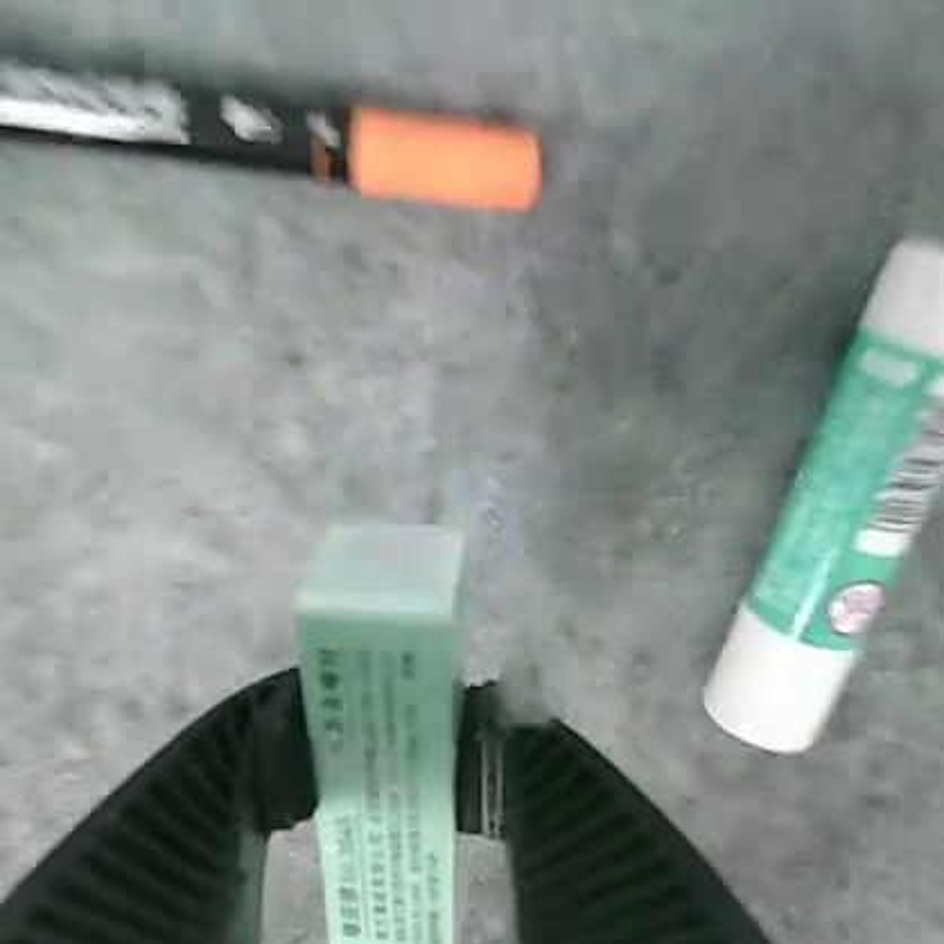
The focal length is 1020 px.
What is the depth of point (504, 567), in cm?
17.7
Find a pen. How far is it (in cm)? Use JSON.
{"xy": [165, 116], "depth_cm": 14.2}
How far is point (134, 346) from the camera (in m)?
0.16
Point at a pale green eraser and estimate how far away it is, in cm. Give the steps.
Location: (382, 780)
Edge pixels: (312, 756), (457, 758)
Span in pixels = sqrt((457 - 312)**2 + (758 - 756)**2) = 145 px
True span ~ 1.7 cm
Depth = focal length * true span / span in pixels = 1020 * 1.7 / 145 = 12.0 cm
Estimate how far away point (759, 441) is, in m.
0.17
